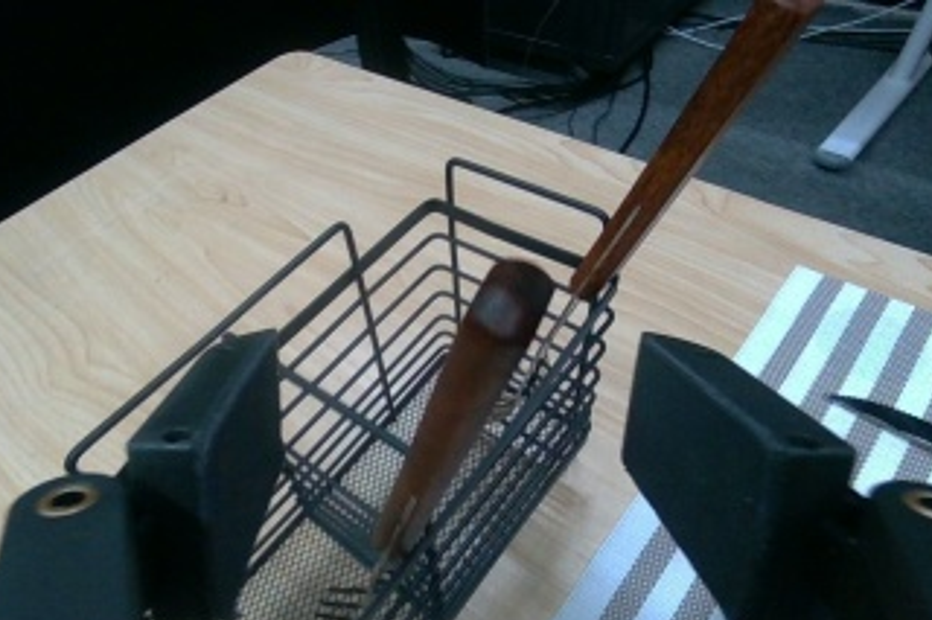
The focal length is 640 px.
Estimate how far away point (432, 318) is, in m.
0.378
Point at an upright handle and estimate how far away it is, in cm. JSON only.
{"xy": [461, 394], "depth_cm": 9.8}
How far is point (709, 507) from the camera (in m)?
0.082
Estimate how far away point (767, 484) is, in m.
0.070
